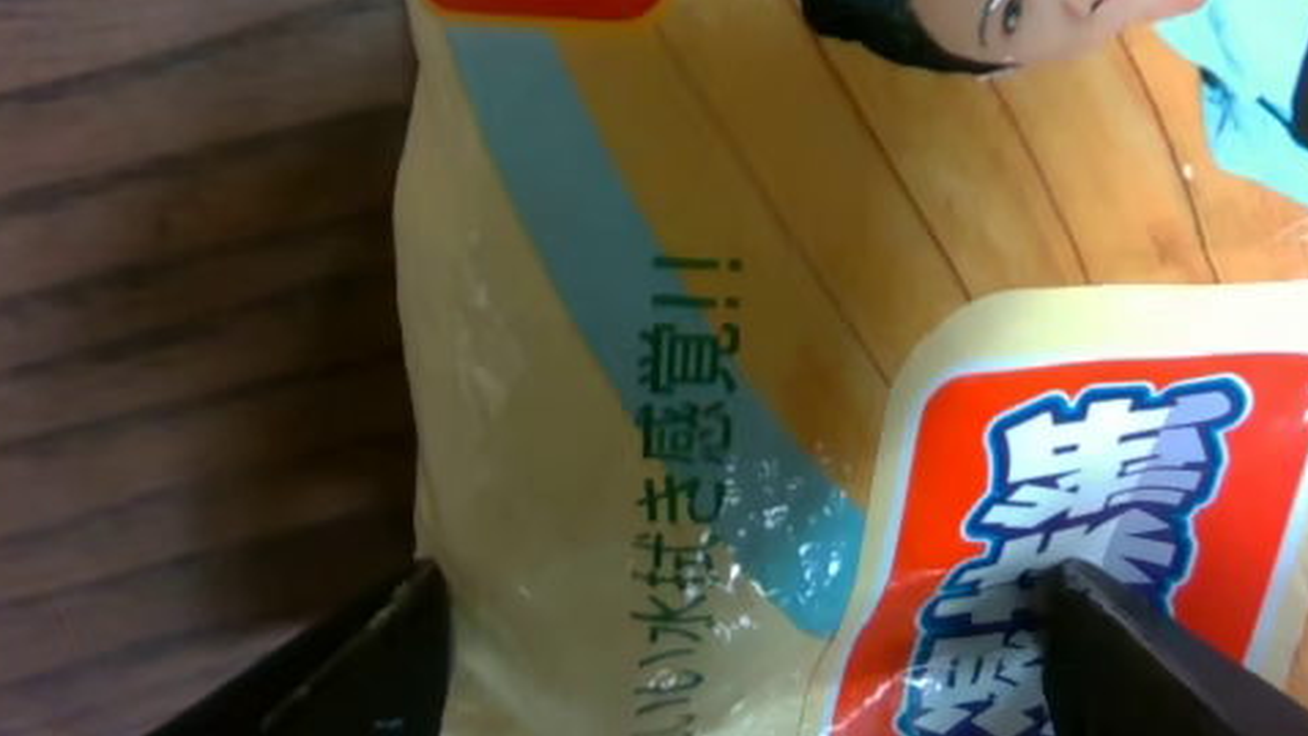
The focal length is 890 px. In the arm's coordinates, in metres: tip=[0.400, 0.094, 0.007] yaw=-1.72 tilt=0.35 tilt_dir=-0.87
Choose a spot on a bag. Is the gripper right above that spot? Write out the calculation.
Bag: at (931, 294)
Where the gripper would land: (742, 612)
Gap right in the picture ~ 0.012 m
Gap up in the picture ~ 0.037 m
Picture right, in the arm's axes = (cos(yaw), sin(yaw)) = (cos(-1.72), sin(-1.72)) = (-0.149, -0.989)
Picture up, in the arm's axes = (-sin(yaw), cos(yaw)) = (0.989, -0.149)
Move = gap right * picture right + gap up * picture up = 0.012 * (-0.149, -0.989) + 0.037 * (0.989, -0.149) = (0.035, -0.017) m
Target = tip + move = (0.400, 0.094) + (0.035, -0.017) = (0.435, 0.077) m
Length of the move = sqrt(0.035**2 + (-0.017)**2) = 0.039 m
Lined up (within 0.02 m)? 0.039 >= 0.02, so no
